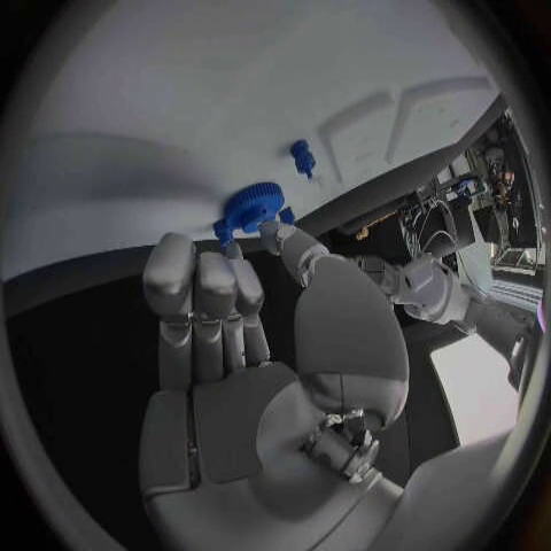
[request] the depth at the spot at (284, 162)? Give it in m.
[reply] 0.10
[request] Estimate the camera's range to the spot at (215, 169). Give it in m.
[reply] 0.08
[request] I'd like to know which is nearer the camera: the spot at (334, 148) or the spot at (301, 195).
[reply] spot at (334, 148)
